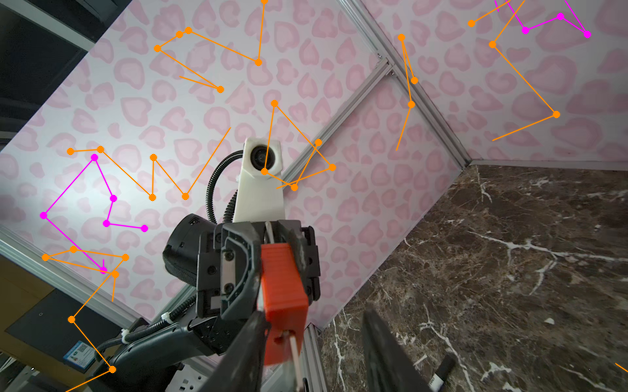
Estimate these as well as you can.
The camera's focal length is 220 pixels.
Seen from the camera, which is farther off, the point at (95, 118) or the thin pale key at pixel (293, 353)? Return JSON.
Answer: {"result": "point at (95, 118)"}
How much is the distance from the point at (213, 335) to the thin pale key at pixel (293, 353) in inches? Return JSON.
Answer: {"result_in": 8.8}
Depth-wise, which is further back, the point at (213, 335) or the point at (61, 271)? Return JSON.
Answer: {"result": "point at (61, 271)"}
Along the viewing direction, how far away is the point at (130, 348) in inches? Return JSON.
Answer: {"result_in": 12.5}
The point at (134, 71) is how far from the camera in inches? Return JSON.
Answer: {"result_in": 22.1}
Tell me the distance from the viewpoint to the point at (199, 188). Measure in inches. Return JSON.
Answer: {"result_in": 24.9}
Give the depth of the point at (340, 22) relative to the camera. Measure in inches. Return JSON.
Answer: {"result_in": 24.6}
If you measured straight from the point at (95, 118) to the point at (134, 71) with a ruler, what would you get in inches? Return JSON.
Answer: {"result_in": 6.0}
